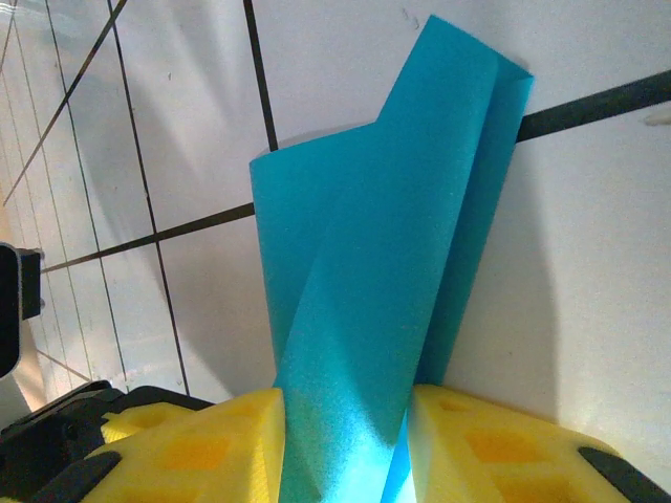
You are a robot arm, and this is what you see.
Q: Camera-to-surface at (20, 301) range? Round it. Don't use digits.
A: Thirteen centimetres.
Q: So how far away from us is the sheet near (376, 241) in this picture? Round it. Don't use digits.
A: Eight centimetres.
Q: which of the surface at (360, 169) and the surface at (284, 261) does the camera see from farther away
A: The surface at (284, 261).
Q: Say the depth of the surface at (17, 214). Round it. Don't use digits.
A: Forty-eight centimetres.
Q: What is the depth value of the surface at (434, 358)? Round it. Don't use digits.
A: Nine centimetres.
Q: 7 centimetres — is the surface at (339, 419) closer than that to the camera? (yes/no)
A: No.
